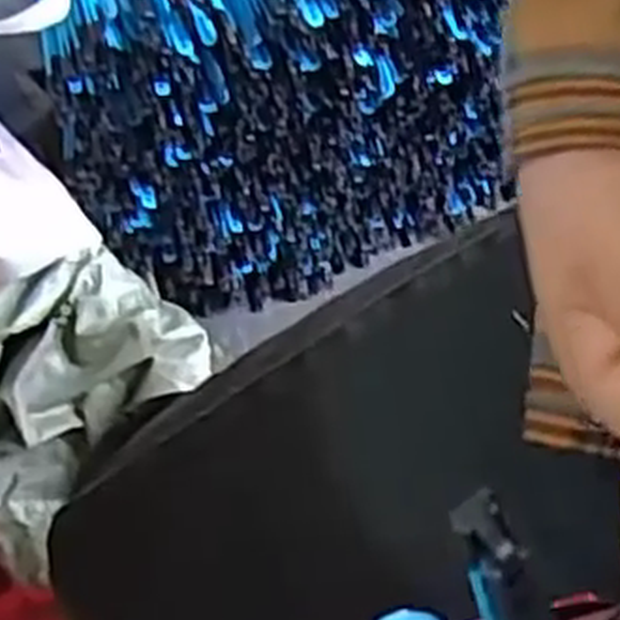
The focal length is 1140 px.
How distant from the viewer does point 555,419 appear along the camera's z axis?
376 millimetres

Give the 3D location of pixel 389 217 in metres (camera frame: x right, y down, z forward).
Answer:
(0.072, -0.083, 1.014)

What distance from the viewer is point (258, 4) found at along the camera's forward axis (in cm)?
71.4

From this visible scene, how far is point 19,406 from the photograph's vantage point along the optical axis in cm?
87.3

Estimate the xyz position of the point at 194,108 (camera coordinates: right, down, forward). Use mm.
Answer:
(-78, -137, 773)

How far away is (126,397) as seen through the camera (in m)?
0.89

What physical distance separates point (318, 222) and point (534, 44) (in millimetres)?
662

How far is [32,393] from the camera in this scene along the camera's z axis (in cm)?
87.5

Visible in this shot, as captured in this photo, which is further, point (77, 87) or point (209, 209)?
point (209, 209)

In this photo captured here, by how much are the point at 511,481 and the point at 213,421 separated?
0.366 ft

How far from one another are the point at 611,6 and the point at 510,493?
0.19 metres

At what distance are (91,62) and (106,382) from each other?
0.27m

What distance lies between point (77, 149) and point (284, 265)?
282mm

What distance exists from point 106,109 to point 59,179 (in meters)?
0.08

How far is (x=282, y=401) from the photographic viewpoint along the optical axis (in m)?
0.43

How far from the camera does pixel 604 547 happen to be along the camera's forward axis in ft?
1.35

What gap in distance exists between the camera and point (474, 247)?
1.431 feet

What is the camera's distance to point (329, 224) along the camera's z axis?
3.222 ft

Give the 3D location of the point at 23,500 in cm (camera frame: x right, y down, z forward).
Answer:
(-21.3, 14.0, 90.4)
